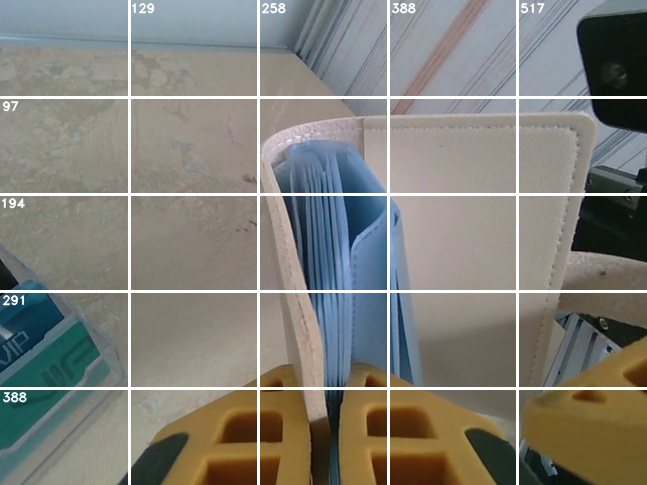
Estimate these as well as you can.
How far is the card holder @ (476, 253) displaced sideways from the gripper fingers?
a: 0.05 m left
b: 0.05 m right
b: 0.05 m right

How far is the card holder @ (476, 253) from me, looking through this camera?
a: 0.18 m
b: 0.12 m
b: 0.12 m

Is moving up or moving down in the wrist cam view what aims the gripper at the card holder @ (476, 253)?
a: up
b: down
a: up

